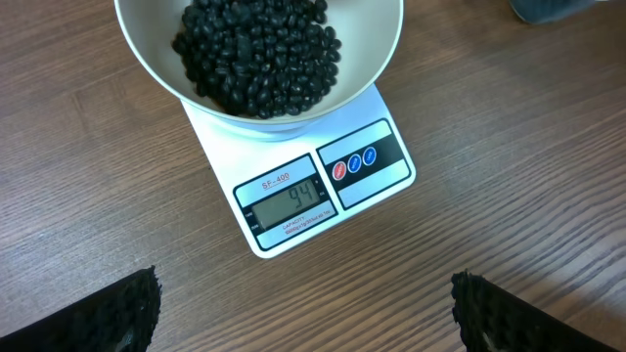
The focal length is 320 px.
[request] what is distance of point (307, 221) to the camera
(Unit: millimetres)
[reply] 257 mm
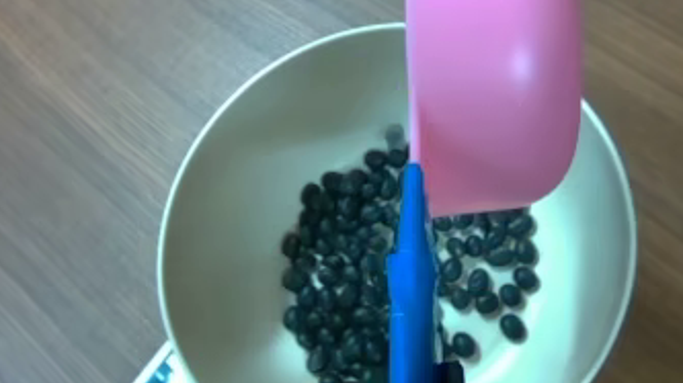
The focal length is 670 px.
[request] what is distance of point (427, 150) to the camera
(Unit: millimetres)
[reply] 128 mm
